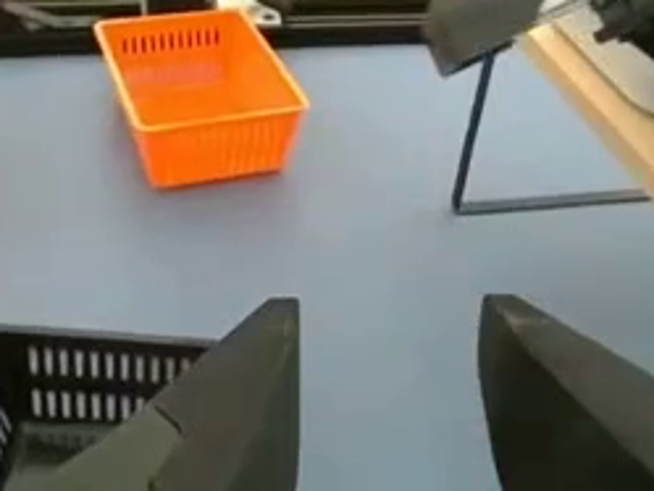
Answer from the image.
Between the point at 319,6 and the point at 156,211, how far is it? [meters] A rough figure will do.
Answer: Approximately 0.30 m.
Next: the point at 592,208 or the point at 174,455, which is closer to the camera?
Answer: the point at 174,455
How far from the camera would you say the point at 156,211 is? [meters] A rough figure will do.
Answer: Approximately 0.53 m.
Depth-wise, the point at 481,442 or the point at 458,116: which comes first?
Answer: The point at 481,442 is nearer.
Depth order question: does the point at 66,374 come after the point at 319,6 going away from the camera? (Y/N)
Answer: N
